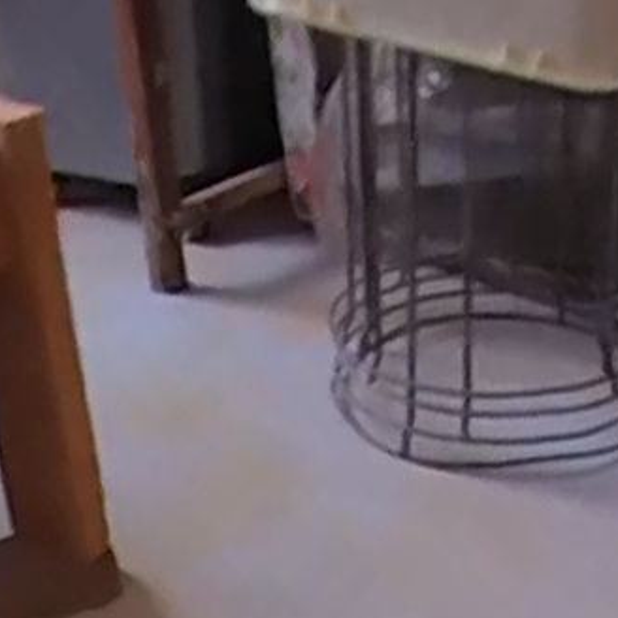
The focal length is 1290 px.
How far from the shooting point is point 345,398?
123.6 centimetres

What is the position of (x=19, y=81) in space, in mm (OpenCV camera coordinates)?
(-350, -274, 1602)

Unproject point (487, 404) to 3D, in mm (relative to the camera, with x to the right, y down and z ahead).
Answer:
(159, 85, 1140)

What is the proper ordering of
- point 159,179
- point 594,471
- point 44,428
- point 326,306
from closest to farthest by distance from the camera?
point 44,428 → point 594,471 → point 326,306 → point 159,179

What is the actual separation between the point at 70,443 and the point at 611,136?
0.521m

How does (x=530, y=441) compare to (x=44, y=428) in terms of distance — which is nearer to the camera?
(x=44, y=428)

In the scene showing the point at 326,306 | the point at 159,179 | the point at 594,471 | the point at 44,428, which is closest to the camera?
the point at 44,428

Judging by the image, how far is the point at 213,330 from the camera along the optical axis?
4.642 ft

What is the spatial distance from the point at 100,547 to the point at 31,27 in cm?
75.5

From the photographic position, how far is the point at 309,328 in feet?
4.359

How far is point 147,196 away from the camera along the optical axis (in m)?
1.479

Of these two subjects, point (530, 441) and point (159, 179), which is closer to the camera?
point (530, 441)

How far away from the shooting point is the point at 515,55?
37.99 inches

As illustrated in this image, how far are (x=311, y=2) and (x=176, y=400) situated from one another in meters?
0.526

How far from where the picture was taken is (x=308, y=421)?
50.93 inches

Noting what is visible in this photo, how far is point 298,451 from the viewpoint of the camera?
130.1 cm

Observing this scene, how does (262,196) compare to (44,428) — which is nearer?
(44,428)

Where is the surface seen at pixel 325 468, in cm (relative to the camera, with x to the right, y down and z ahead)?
(1.6, 15.8, 127.0)

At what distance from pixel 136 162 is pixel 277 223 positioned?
0.217 m

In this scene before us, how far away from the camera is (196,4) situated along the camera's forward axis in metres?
1.536

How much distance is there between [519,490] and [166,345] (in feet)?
1.612

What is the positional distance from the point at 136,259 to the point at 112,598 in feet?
1.805

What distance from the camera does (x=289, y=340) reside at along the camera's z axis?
4.397 feet
